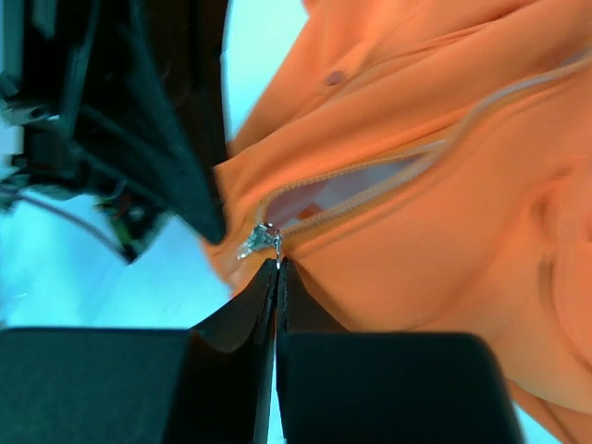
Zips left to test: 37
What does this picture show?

It shows a gripper's dark fingers meeting at a small metal zip slider on a piece of orange fabric, with a bright blue surface behind it.

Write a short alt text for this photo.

A dark gripper at the end of a zip on orange fabric.

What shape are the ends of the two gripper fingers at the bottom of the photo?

Narrow and pointed

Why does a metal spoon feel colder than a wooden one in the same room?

Metal carries heat away from your hand faster than wood does.

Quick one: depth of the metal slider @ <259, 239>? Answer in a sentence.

In this image, the depth of the metal slider @ <259, 239> is roughly 15.3 cm.

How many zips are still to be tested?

37 zips

